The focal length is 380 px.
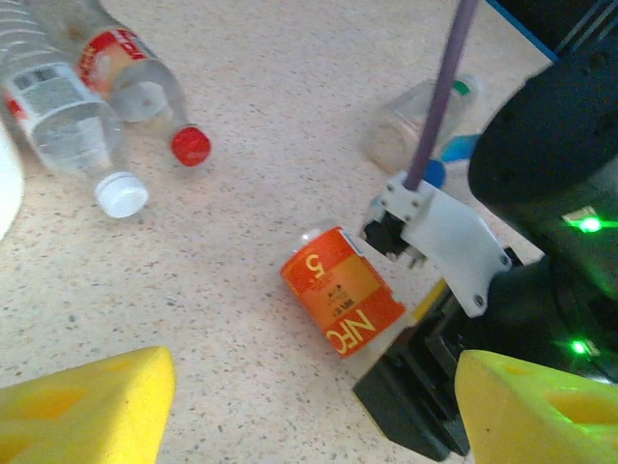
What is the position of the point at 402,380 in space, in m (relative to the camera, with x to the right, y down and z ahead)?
(0.046, 0.074, 0.186)

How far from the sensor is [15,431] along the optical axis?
57 millimetres

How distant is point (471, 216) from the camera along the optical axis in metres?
0.185

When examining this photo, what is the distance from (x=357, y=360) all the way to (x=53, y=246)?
233 millimetres

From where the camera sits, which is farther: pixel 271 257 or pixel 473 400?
pixel 271 257

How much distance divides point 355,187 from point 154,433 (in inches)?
12.07

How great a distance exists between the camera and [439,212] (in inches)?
7.25

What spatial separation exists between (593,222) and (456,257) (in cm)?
8.3

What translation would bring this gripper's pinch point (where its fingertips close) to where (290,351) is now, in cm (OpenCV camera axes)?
(-1.5, 5.3, 18.1)

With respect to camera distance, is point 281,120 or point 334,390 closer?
point 334,390

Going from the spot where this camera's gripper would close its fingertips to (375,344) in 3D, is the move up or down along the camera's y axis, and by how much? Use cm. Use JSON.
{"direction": "down", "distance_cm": 3.8}

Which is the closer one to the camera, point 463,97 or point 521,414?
point 521,414

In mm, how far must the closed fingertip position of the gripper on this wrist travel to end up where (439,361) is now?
100

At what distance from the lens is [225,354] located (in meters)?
0.263

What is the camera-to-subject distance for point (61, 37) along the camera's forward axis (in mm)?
376

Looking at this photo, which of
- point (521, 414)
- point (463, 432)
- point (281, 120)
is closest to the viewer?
point (521, 414)

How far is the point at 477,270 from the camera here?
0.179 m

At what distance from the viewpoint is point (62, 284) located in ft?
0.859

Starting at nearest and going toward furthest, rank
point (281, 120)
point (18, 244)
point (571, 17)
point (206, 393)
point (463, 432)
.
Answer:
point (463, 432) < point (206, 393) < point (18, 244) < point (281, 120) < point (571, 17)

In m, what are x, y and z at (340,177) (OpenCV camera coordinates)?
(0.031, -0.053, 0.368)

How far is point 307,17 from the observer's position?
0.493 m

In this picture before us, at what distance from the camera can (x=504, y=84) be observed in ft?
1.702

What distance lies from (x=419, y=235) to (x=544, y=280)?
56mm

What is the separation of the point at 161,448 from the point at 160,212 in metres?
0.171

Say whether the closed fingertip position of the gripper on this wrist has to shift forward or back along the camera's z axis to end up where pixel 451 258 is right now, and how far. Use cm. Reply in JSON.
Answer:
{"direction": "forward", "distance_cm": 8.7}

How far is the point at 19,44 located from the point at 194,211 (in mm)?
178

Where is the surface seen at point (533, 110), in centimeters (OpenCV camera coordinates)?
(7.0, -3.8, 11.6)
